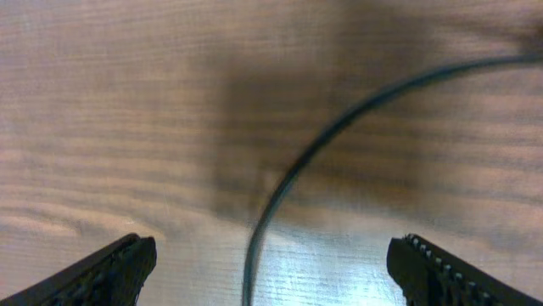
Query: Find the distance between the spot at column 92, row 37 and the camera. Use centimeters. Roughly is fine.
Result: The depth is 17 cm.
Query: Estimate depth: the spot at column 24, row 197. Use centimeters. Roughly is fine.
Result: I'd say 18 cm.
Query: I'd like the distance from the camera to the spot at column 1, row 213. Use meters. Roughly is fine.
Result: Maybe 0.18 m.
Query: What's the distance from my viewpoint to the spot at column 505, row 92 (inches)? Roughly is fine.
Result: 5 in or so.
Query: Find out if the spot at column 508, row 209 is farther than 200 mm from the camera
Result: no
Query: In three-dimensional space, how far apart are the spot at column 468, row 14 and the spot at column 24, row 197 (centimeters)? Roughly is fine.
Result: Roughly 28 cm in a straight line.
